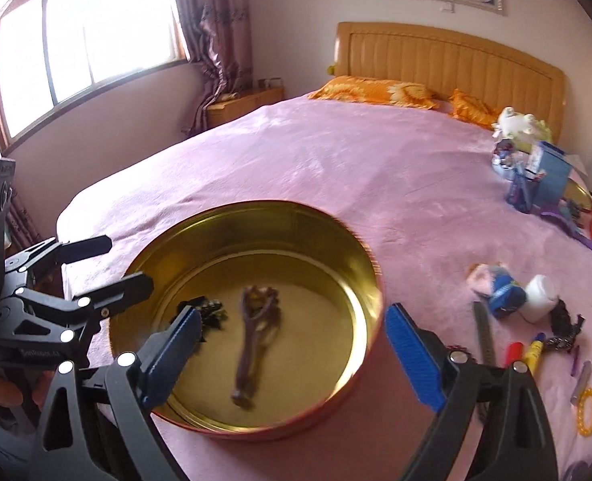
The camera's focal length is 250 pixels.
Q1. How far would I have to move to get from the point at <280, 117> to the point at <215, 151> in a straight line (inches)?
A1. 16.0

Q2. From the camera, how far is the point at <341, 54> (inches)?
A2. 58.8

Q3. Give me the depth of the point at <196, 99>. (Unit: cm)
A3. 180.6

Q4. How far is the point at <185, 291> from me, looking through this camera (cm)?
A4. 30.5

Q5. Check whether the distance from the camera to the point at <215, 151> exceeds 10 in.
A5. Yes

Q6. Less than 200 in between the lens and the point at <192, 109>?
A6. Yes

